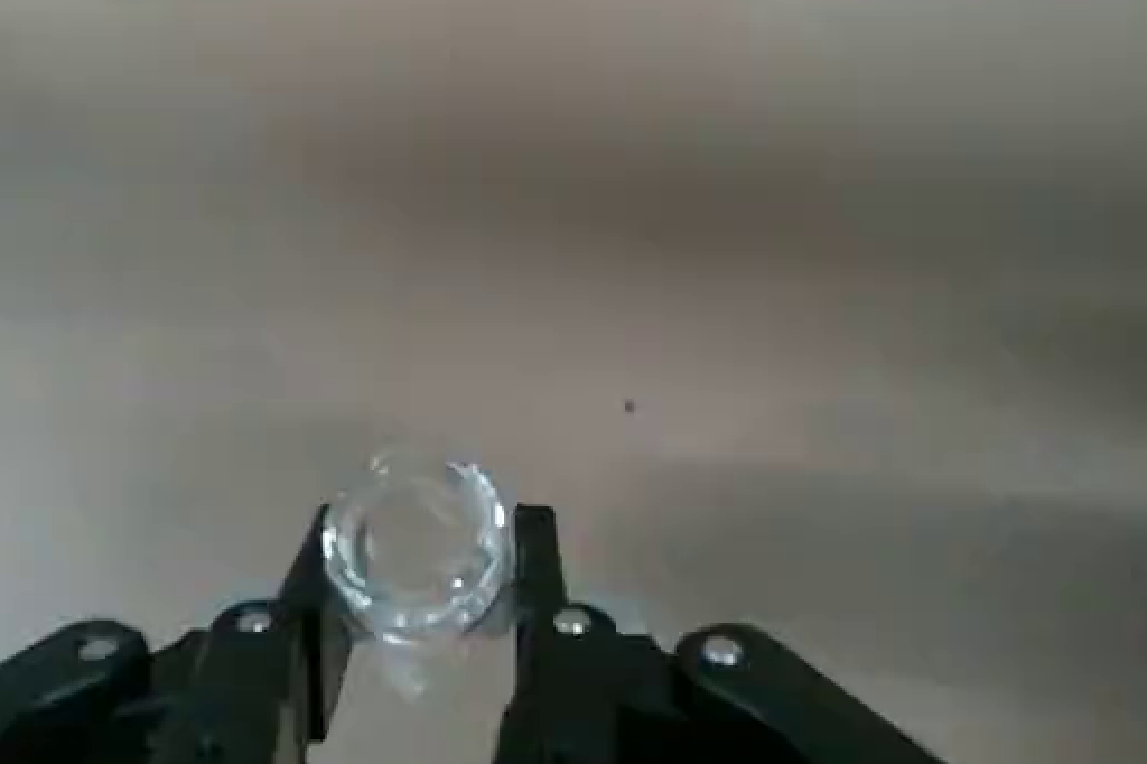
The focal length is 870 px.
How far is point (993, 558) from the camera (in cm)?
23.4
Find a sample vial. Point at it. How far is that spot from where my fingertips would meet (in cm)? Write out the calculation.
Where the fingertips would meet: pixel (439, 550), depth ≈ 15.6 cm
Sample vial: pixel (415, 547), depth ≈ 13.0 cm
Ahead = object depth - fingertip depth = 13.0 - 15.6 = -2.6 cm
Right of the fingertips ≈ -0.2 cm
Down from the fingertips ≈ -0.9 cm
Total distance = √(ahead² + right² + down²) = √((-2.6)² + (-0.2)² + (-0.9)²) = 2.8 cm
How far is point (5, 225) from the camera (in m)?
0.29
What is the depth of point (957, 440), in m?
0.25
